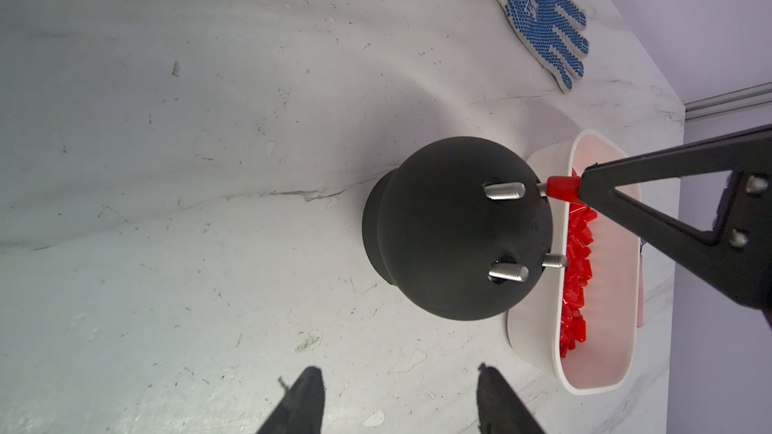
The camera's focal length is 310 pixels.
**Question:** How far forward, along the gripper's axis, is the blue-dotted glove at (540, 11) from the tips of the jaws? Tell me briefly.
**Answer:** The blue-dotted glove at (540, 11): 38.2 centimetres.

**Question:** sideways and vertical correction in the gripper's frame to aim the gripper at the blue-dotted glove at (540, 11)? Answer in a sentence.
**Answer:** It's 16.7 centimetres right and 11.7 centimetres up in the gripper's frame.

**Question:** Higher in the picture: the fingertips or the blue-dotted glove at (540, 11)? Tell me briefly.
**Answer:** The blue-dotted glove at (540, 11) is higher in the picture.

